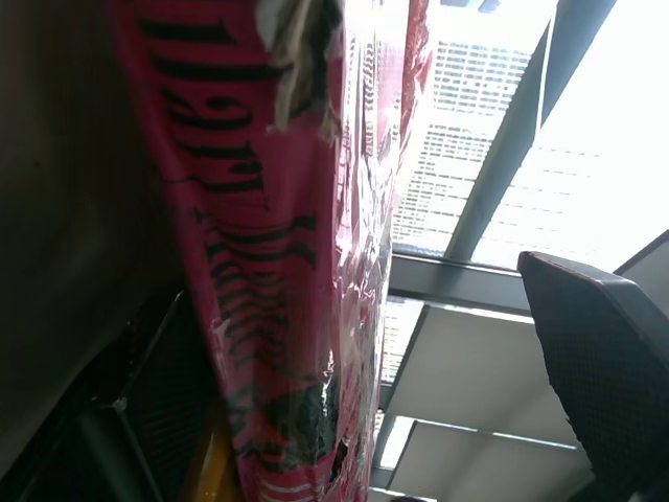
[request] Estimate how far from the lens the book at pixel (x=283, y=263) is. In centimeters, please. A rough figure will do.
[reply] 6 cm
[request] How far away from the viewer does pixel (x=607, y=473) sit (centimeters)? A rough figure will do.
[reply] 7 cm
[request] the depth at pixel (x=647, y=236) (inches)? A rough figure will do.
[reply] 43 in
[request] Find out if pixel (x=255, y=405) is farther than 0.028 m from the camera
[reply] Yes
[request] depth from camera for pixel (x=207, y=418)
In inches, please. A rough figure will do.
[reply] 3 in
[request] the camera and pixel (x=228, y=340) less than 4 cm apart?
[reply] No
